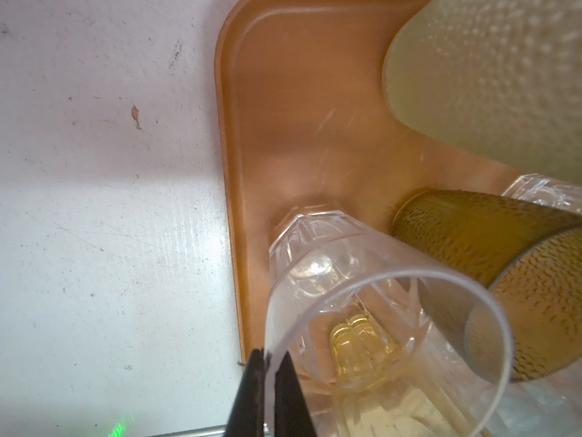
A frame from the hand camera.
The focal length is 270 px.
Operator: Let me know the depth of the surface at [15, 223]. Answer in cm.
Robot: roughly 14 cm
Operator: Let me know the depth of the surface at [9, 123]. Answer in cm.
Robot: roughly 12 cm
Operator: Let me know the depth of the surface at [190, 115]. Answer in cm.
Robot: roughly 14 cm
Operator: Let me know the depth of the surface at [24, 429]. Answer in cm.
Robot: roughly 19 cm
